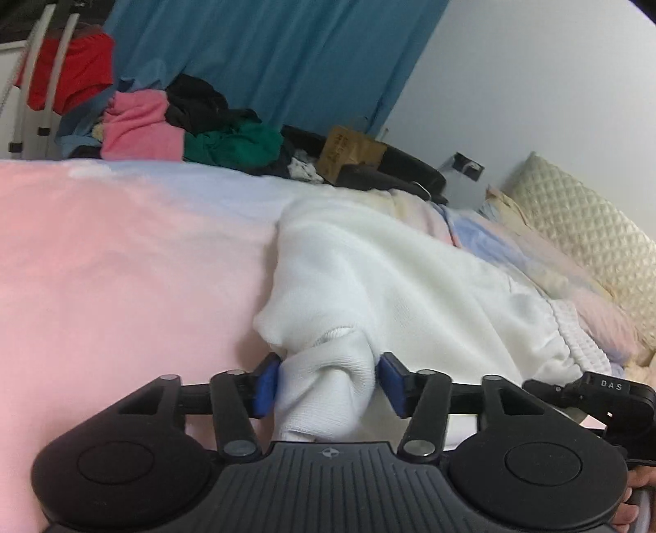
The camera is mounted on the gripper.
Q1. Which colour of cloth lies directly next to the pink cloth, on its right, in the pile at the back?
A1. green, with black above it

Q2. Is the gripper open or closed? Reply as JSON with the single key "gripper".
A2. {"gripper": "open"}

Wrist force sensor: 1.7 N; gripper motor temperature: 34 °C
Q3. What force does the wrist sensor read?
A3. 1.7 N

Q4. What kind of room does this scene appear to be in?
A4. a bedroom

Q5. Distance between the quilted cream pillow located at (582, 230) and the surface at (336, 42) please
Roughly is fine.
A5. around 145 centimetres

